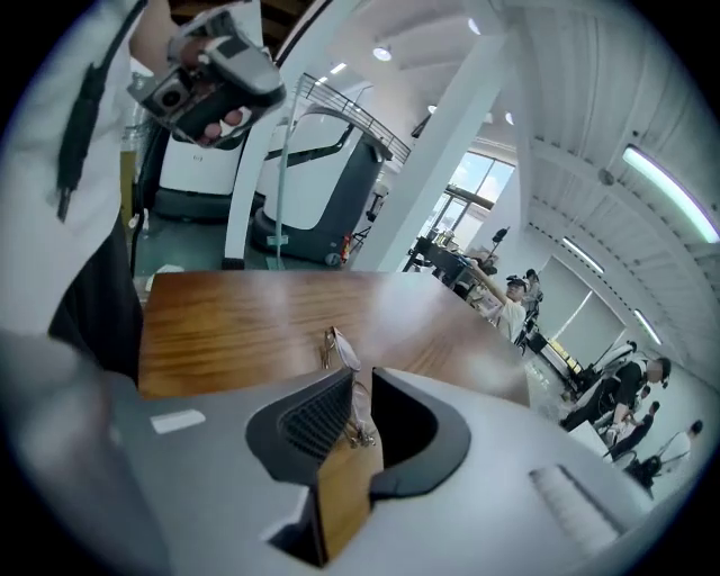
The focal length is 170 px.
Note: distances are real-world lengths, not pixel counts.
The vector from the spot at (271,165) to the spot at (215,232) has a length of 83.7 centimeters.
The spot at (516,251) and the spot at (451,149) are 501.6 centimeters apart.
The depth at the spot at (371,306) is 35.9 centimeters.
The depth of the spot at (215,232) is 97.3 centimeters.
